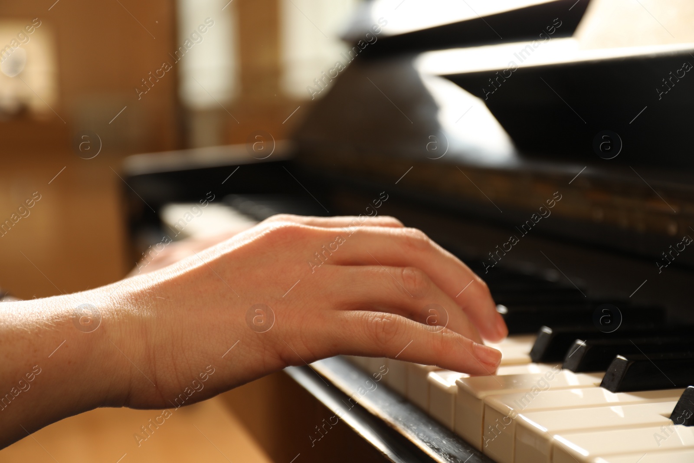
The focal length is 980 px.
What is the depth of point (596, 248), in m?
0.473
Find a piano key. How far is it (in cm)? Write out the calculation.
Position in the image: (568, 314)
Endpoints: (502, 316), (664, 312)
Apparent size = sqrt((664 - 502)^2 + (316 - 312)^2) = 162 px
Physical size ≈ 7.1 cm
Distance = focal length * physical size / apparent size = 980 * 7.1 / 162 = 43.0 cm
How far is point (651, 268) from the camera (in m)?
0.443
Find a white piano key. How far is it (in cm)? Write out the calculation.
Position in the image: (502, 386)
Endpoints: (456, 412), (600, 372)
Apparent size = sqrt((600 - 456)^2 + (412 - 372)^2) = 149 px
Physical size ≈ 5.5 cm
Distance = focal length * physical size / apparent size = 980 * 5.5 / 149 = 36.2 cm
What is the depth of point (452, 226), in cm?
58.6
